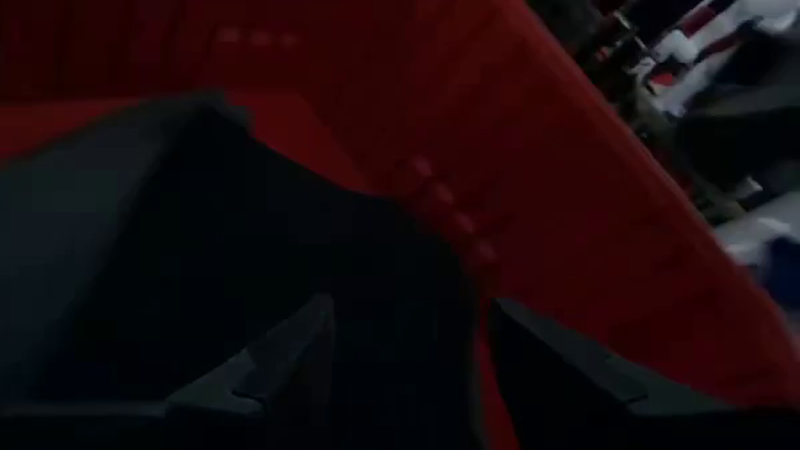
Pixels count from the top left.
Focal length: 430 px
1. Please say distance from gripper finger tip until the dark cloth at pixel (148,253). Give it in centimetres. Tell me briefly.
Looks like 13.9 centimetres.
